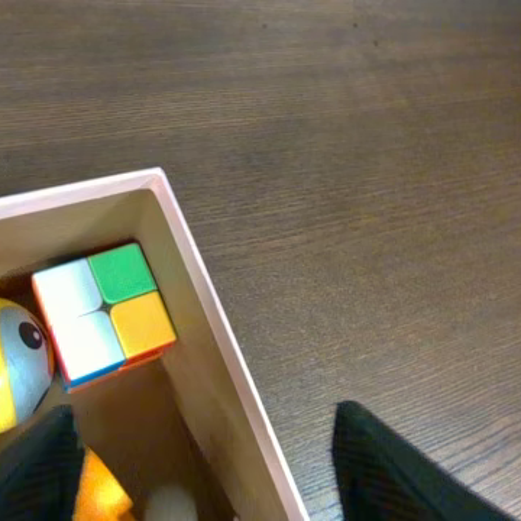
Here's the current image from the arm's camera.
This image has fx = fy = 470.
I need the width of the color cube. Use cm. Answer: 4.9 cm.
